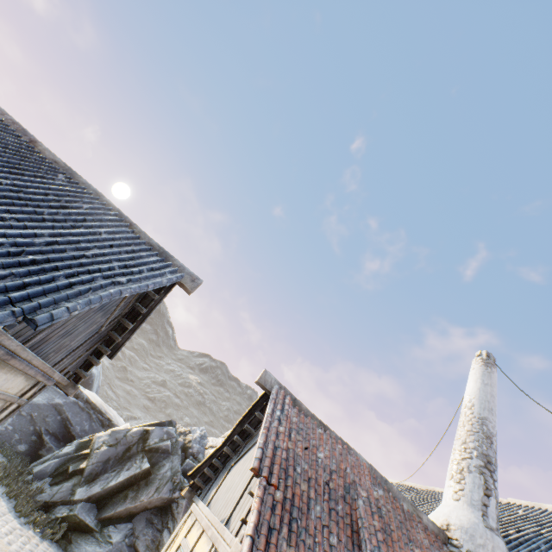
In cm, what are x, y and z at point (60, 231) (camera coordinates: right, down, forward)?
(-354, -73, 454)

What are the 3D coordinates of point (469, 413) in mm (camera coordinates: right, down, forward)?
(6199, 4404, 8836)

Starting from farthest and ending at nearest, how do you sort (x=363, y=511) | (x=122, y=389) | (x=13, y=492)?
(x=122, y=389) → (x=13, y=492) → (x=363, y=511)

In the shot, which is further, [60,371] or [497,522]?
[497,522]

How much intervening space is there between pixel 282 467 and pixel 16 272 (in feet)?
16.0

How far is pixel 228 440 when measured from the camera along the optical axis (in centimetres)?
689

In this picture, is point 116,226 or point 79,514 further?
point 79,514

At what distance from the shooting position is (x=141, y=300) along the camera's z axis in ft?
20.9

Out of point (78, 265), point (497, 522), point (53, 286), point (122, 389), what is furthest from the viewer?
point (122, 389)

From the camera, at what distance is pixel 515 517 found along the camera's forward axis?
840 centimetres

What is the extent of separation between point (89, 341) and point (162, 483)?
7.80 meters

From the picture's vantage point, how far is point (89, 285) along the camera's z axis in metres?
4.07

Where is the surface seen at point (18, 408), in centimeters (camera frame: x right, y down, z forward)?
(-482, 248, 517)

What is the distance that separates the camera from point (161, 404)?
5794cm

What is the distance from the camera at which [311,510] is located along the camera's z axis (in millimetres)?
4527

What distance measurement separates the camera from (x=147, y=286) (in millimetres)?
4949

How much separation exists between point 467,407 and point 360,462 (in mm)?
4887

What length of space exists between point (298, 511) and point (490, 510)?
20.0 ft

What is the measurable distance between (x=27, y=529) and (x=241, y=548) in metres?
8.82

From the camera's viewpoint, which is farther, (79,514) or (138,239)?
(79,514)

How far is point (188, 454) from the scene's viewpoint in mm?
11930

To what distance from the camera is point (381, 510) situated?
231 inches

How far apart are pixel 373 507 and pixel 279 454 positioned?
8.18ft
